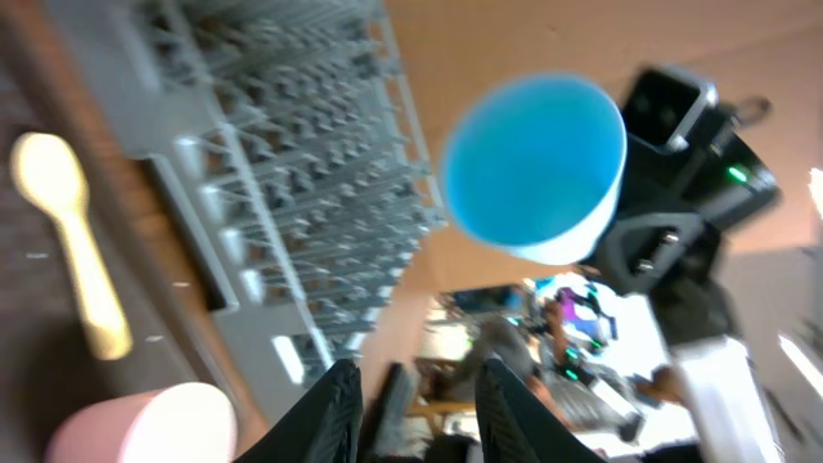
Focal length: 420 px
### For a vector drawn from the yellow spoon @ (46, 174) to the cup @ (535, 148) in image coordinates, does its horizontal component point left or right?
Right

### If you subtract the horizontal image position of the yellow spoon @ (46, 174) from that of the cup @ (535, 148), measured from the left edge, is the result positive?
Yes

